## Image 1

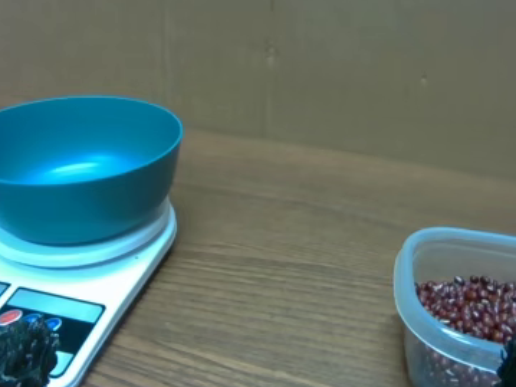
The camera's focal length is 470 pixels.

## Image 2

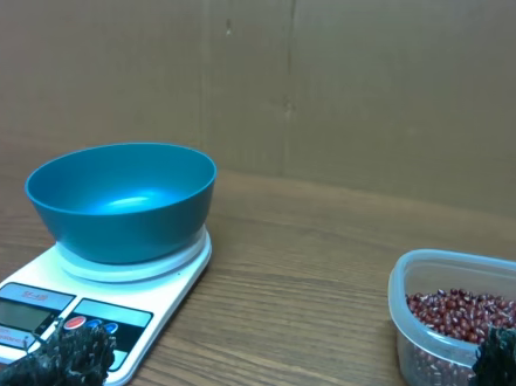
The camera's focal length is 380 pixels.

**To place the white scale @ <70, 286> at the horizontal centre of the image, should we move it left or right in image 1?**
right

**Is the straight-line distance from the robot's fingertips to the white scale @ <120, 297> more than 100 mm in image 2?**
yes

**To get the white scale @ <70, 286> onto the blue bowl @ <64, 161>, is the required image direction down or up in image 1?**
up

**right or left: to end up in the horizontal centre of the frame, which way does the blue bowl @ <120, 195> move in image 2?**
right

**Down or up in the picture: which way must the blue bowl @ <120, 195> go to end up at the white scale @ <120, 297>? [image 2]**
down

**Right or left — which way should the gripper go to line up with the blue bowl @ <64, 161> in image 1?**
left

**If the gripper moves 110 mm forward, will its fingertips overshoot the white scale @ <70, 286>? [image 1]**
no

